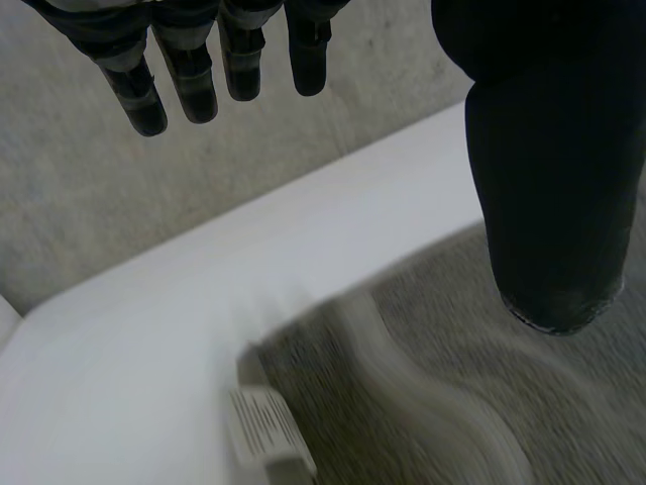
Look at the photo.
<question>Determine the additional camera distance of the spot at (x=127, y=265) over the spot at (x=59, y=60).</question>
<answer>Depth-wise, the spot at (x=127, y=265) exceeds the spot at (x=59, y=60) by 10.0 centimetres.</answer>
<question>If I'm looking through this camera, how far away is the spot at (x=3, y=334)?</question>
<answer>From where the picture was taken, the spot at (x=3, y=334) is about 52.5 centimetres away.</answer>
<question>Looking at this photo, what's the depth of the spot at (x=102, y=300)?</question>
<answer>The spot at (x=102, y=300) appears at a camera distance of 52.5 centimetres.</answer>
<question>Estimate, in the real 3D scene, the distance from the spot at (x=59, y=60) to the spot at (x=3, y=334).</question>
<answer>The Euclidean distance from the spot at (x=59, y=60) to the spot at (x=3, y=334) measures 36.9 centimetres.</answer>
